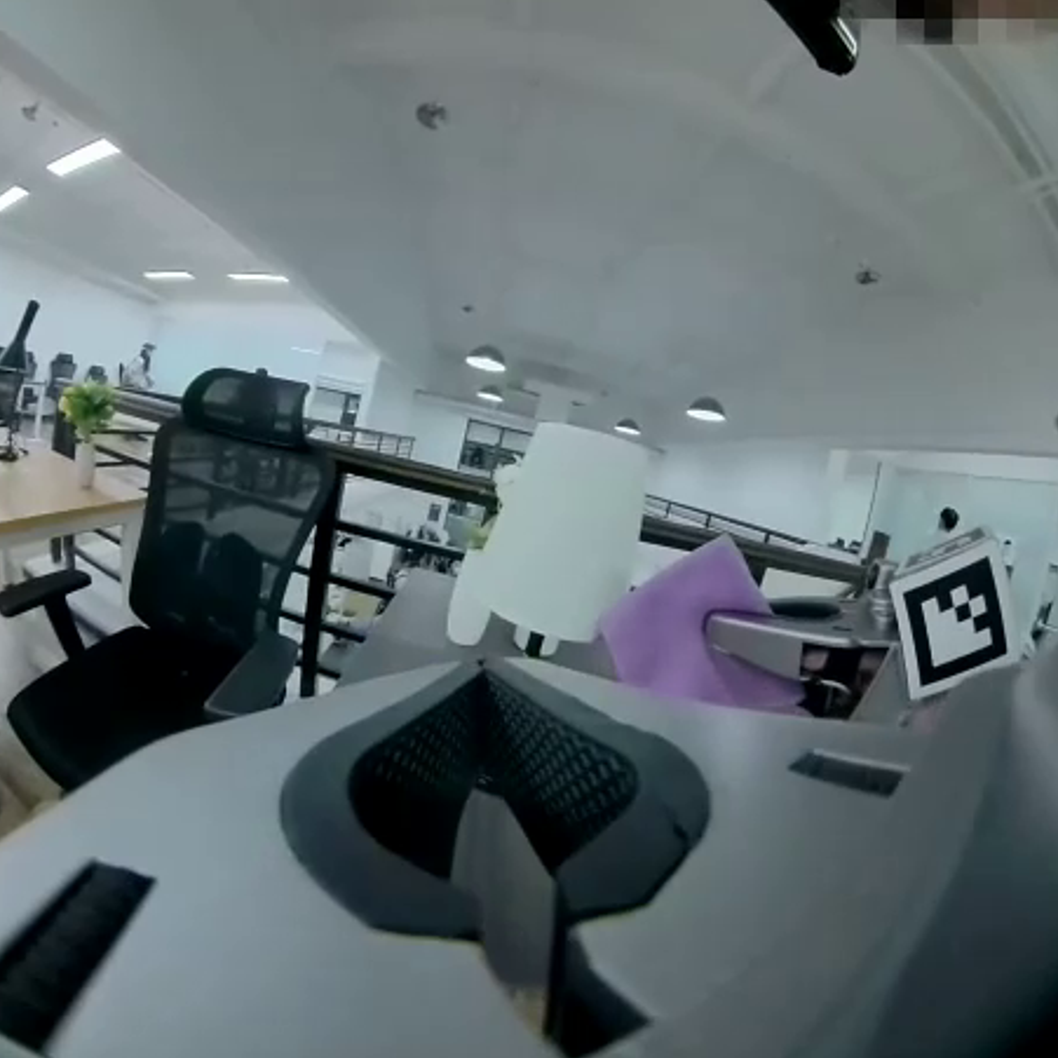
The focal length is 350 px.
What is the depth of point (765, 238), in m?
2.20
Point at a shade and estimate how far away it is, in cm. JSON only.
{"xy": [561, 554], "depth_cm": 28.2}
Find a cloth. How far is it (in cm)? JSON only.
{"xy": [655, 629], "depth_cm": 23.5}
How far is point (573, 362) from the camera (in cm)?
579.9
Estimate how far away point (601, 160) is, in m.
2.12
